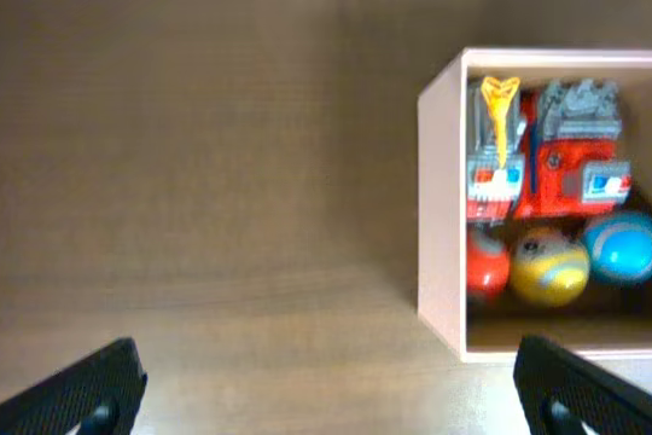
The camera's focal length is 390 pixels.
how far forward must the claw go to be level with the yellow ball at <551, 261>
Give it in cm. Tell me briefly.

The yellow ball at <551, 261> is 18 centimeters ahead.

Should the jaws be shifted right to match up with the blue ball at <623, 237>?

Yep

My fingers vs the yellow ball at <551, 261>: how far apart, left to right? Give it in cm. Tell me briefly.

16 centimeters to the right, more or less.

How far ahead, along the approach direction, is the blue ball at <623, 237> from the gripper fingers? Give it in cm. Tell me briefly.

Estimated 18 centimeters.

